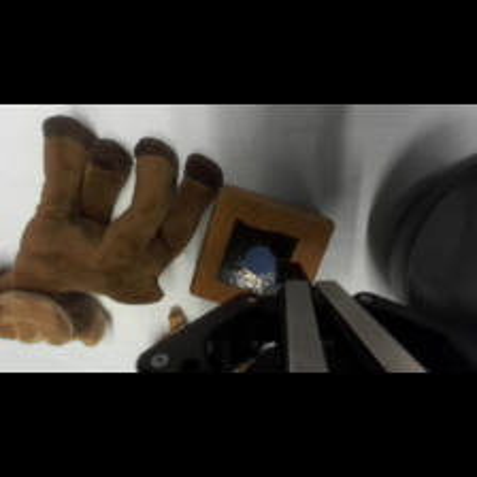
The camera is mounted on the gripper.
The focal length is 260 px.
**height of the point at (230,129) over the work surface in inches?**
roughly 0.0 inches

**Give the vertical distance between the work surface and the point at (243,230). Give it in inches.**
roughly 1.5 inches

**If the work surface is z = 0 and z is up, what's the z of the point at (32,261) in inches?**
roughly 2.2 inches

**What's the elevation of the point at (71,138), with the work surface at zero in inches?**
roughly 0.9 inches

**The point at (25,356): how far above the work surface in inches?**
roughly 0.0 inches

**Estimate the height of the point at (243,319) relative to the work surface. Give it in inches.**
roughly 5.3 inches

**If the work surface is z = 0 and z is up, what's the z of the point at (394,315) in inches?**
roughly 5.4 inches

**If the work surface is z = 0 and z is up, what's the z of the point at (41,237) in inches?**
roughly 2.1 inches

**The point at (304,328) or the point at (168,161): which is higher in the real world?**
the point at (304,328)

